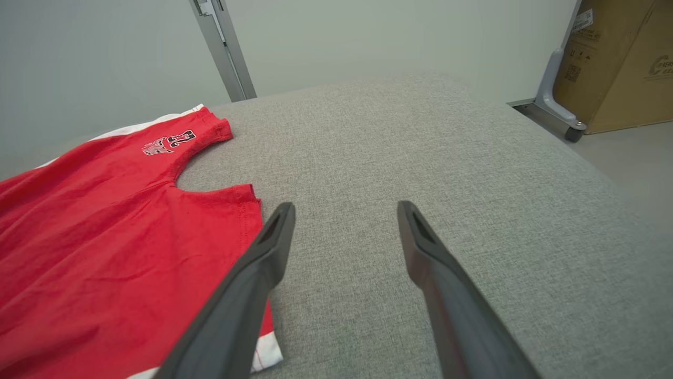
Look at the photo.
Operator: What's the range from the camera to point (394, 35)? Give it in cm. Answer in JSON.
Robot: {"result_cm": 64.3}
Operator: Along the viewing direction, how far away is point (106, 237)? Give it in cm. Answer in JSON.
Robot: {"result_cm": 20.1}
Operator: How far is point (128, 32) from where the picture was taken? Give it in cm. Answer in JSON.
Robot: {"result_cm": 52.5}
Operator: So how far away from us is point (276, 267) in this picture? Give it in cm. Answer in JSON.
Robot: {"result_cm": 8.6}
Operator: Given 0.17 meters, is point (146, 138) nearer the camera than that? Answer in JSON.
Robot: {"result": false}
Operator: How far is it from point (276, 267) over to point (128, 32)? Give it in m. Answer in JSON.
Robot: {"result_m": 0.698}
